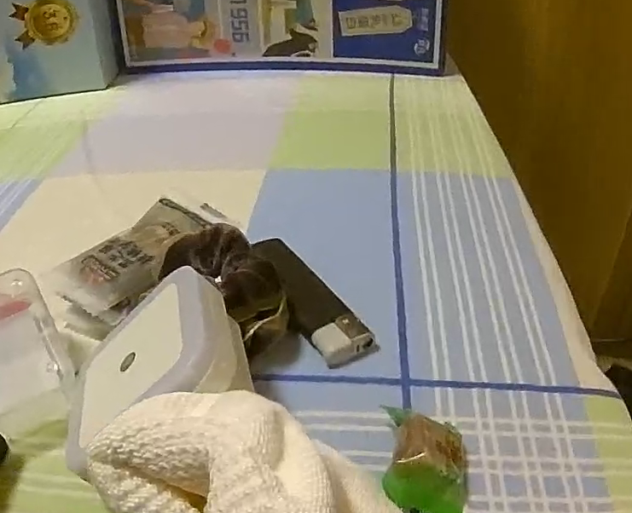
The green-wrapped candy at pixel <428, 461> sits 20 cm from the camera.
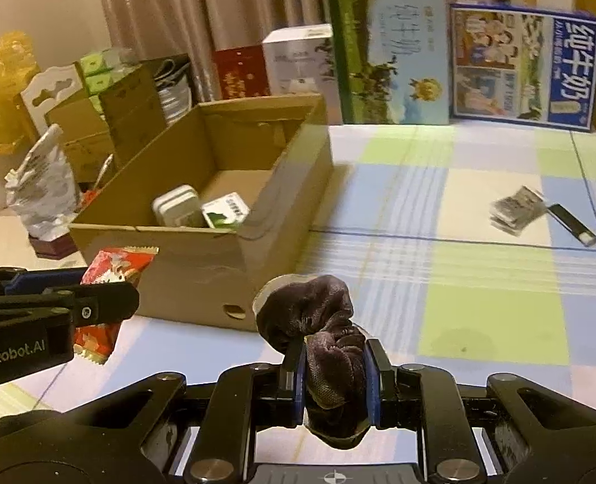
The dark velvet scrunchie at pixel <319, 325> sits 15 cm from the camera.
